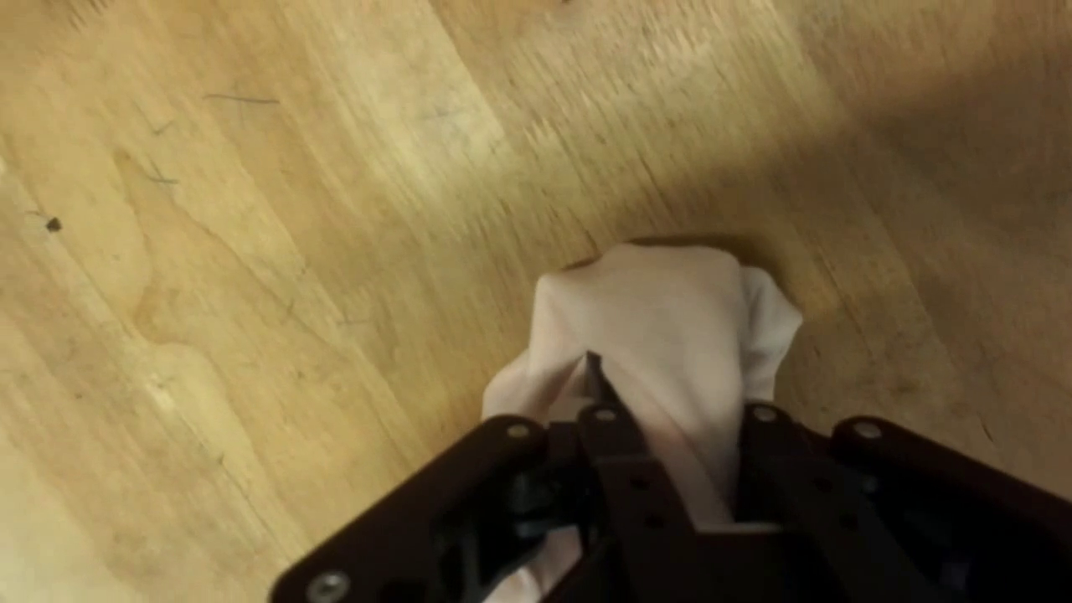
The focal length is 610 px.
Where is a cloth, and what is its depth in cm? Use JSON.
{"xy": [687, 319], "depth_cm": 14.0}
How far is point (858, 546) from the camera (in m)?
0.082
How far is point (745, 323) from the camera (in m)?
0.147
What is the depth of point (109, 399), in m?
0.229
